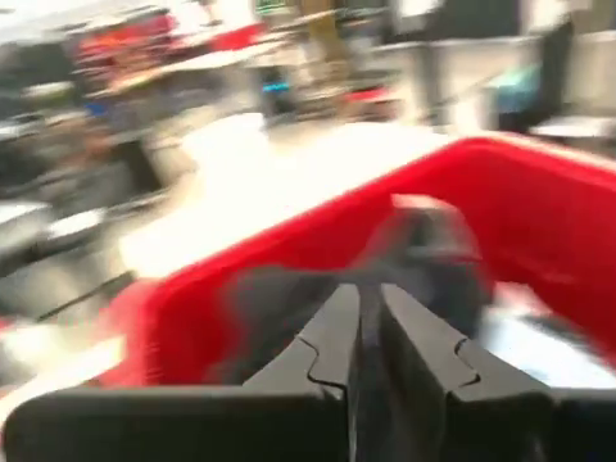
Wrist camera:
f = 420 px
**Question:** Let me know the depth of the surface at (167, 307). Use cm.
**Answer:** 39.6 centimetres.

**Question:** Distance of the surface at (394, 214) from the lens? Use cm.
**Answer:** 45.6 centimetres.

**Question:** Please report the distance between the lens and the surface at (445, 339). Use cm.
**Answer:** 7.2 centimetres.

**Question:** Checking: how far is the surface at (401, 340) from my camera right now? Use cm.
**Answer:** 8.3 centimetres.

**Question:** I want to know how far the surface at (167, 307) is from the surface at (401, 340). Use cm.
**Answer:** 35.0 centimetres.

